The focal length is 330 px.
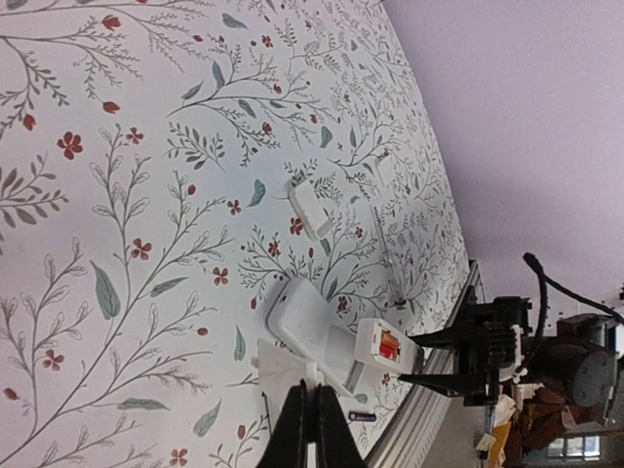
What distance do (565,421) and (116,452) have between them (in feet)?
14.94

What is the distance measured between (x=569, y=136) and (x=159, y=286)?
79.7 cm

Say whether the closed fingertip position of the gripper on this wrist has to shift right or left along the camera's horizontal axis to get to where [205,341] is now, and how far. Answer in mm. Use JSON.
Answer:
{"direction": "left", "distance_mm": 71}

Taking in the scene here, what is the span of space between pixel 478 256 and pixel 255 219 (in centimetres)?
69.8

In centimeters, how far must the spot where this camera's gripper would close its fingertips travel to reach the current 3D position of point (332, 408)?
1.8

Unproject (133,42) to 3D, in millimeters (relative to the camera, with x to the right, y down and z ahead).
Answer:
(-132, -140, 197)

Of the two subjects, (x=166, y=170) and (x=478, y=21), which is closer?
(x=166, y=170)

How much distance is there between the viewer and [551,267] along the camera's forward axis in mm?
664

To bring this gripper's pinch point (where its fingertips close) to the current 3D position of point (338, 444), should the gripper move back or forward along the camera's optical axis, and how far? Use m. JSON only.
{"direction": "back", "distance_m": 0.031}

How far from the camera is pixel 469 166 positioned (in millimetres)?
720

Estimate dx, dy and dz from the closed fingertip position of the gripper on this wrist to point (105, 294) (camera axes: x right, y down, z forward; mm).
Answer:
(-118, -14, 72)

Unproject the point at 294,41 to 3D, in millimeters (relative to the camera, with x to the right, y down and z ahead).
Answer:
(-17, -224, 352)

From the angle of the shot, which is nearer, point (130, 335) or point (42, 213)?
point (42, 213)

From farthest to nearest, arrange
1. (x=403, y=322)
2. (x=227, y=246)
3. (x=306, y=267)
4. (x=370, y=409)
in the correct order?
1. (x=403, y=322)
2. (x=370, y=409)
3. (x=306, y=267)
4. (x=227, y=246)

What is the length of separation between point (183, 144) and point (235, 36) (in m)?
0.14

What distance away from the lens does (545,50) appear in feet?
1.73

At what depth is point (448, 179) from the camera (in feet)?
2.48

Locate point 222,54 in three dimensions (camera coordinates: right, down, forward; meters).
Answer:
(-0.078, -0.158, 0.264)

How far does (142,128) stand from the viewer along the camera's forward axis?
200 millimetres

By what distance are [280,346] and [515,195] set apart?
2.219ft

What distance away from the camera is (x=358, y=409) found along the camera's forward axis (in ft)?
1.06

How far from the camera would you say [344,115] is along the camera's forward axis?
15.83 inches

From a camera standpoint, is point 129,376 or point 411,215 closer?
point 129,376

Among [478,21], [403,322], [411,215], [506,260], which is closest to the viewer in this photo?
[403,322]

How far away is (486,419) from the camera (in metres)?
0.75

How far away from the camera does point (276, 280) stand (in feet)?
0.89

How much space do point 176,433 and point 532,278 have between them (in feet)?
2.73
